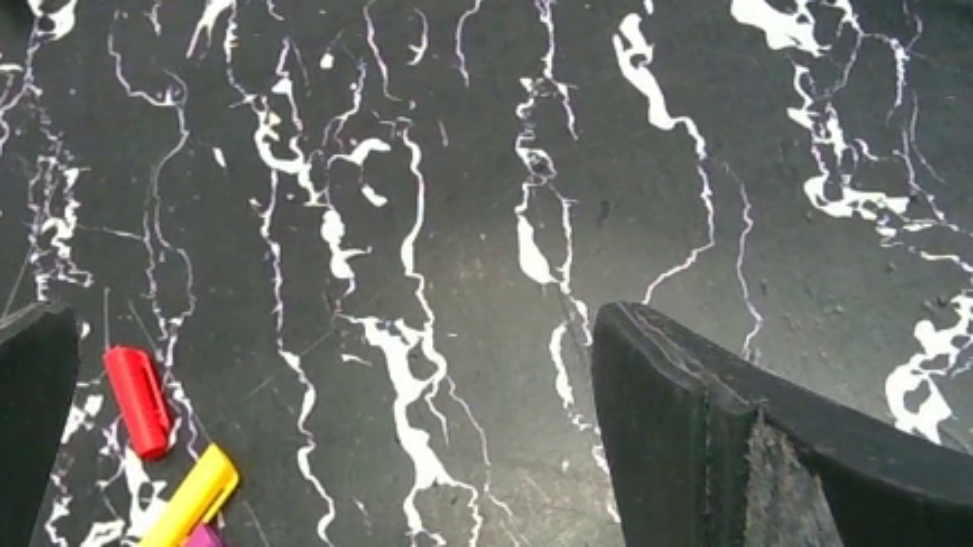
For someone looking through this camera's viewfinder, is the red cap at (133,368) on their left or right?
Answer: left
Should someone push the red cap at (133,368) leftward, as the camera sees it, to bring it within the gripper's reach?
Answer: no
